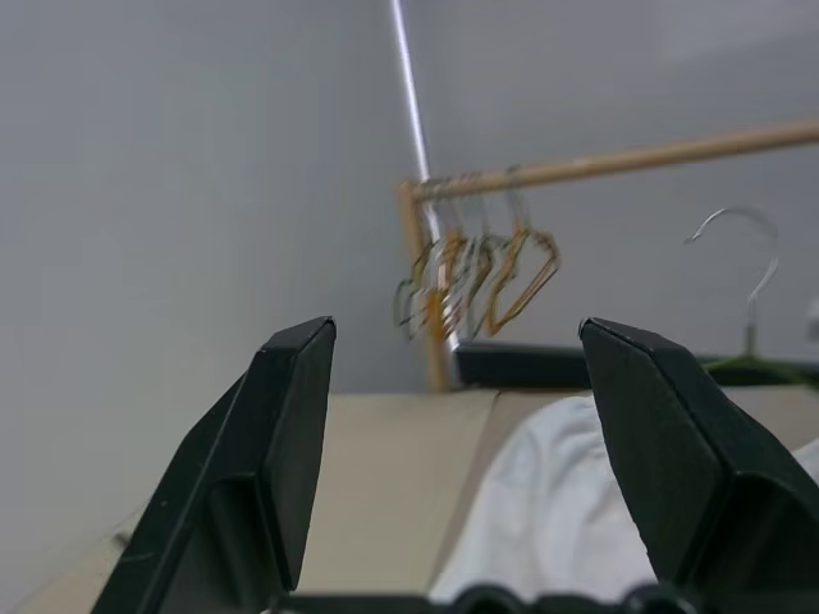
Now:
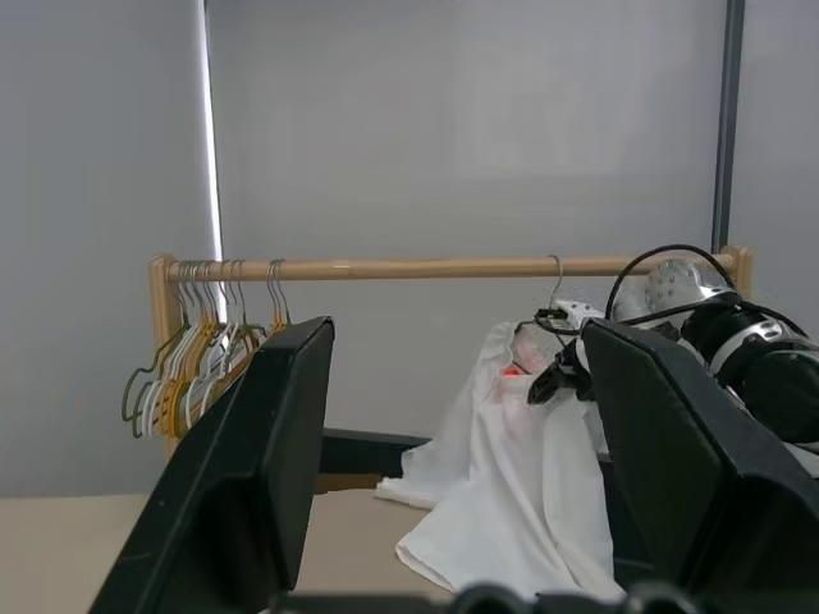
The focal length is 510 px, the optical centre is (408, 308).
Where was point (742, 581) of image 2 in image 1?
on the gripper
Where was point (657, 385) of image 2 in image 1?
on the gripper
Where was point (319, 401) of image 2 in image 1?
on the gripper
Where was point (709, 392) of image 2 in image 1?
on the gripper
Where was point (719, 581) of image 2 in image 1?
on the gripper
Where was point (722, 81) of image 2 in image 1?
out of view
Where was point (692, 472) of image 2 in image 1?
on the gripper
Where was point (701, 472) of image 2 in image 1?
on the gripper
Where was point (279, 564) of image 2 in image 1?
on the gripper
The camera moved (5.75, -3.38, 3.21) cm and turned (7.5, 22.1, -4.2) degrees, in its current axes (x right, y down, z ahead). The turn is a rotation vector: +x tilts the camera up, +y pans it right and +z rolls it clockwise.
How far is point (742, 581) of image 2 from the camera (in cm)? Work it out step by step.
Match in image 1: it moves with the camera, so can't triangulate
Depth: about 6.3 cm
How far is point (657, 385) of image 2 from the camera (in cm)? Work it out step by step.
Match in image 1: it moves with the camera, so can't triangulate
Depth: about 7.5 cm
